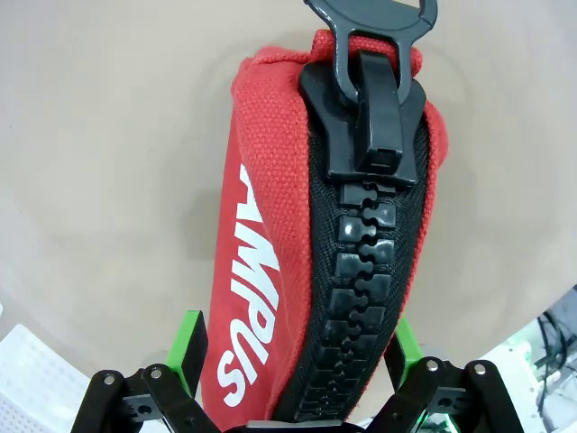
distance from camera to point (526, 204)? [millimeters] Just the number.
Answer:
170
how far between point (60, 369) and point (140, 167)
[millimeters] Just the number.
Answer:
224
Given 30 mm, is point (285, 128) nearer the camera than that? Write 1 for yes and 0 for no.
Answer:
0
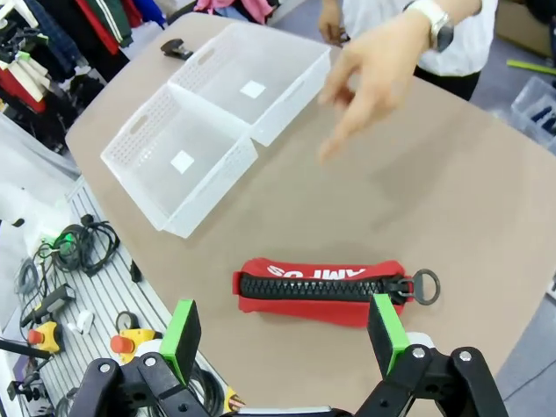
distance from camera to the red pouch at pixel (326, 287)? [millimeters] Just the number.
Answer:
326
how far between point (416, 370) and the red pouch at pixel (326, 287)
[millimeters] Just the number.
Answer:
248
Given 1000 mm, is point (121, 219) nearer the camera than that? Write 1 for yes and 0 for no.
Answer:
1
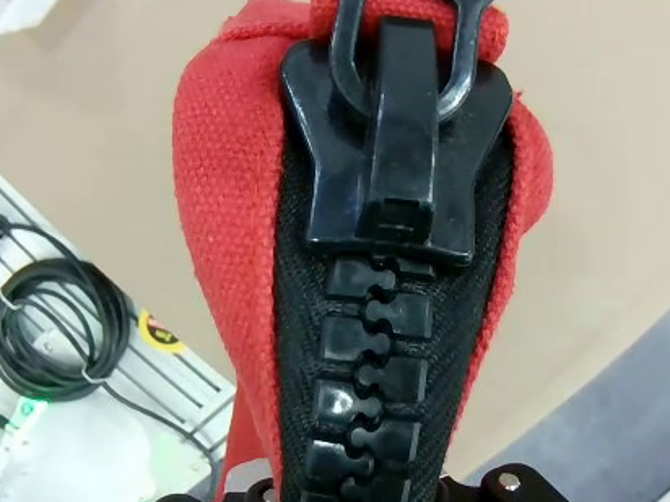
distance from camera to the pouch at pixel (233, 220)? [millimeters] Just the number.
Answer:
76
how far between the pouch at pixel (233, 220) and point (529, 70)
[millimeters] Just the number.
Answer:
359
Given 850 mm, is point (195, 390) nearer the camera than that? Write 1 for yes and 0 for no.
Answer:
1
